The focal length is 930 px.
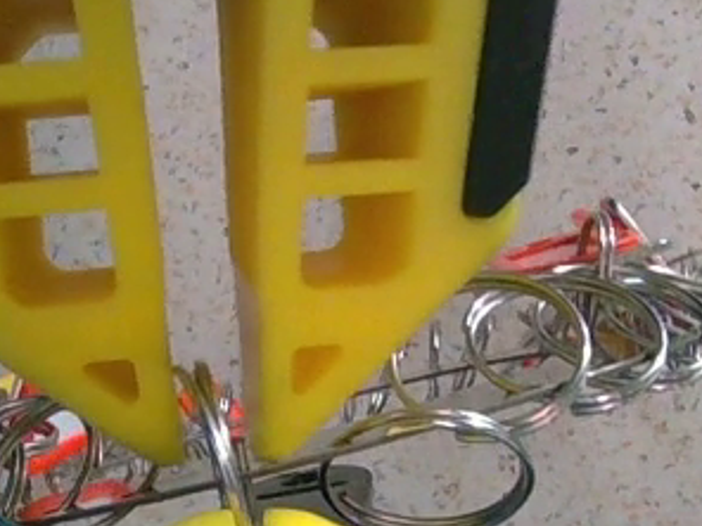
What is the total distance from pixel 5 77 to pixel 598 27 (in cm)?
27.2

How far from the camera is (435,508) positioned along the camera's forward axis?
1.056ft

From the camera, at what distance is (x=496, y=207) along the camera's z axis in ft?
0.29

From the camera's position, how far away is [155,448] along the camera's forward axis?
0.306 ft

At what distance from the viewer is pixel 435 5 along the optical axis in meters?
0.08

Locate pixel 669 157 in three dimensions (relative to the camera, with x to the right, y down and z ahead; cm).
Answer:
(10.2, -3.5, 31.2)

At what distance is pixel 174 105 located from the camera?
329 mm

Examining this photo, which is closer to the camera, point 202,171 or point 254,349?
point 254,349

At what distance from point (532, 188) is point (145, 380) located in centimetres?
24.4

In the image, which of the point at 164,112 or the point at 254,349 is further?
the point at 164,112

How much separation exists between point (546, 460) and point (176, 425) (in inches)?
9.64

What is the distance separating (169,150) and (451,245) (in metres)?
0.26

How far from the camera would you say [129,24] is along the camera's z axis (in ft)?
0.24

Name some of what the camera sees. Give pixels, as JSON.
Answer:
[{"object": "keyring", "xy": [235, 477]}]

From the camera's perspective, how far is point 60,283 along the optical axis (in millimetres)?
87

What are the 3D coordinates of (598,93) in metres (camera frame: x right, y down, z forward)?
(0.081, -0.056, 0.314)

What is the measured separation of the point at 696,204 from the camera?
31.2 centimetres
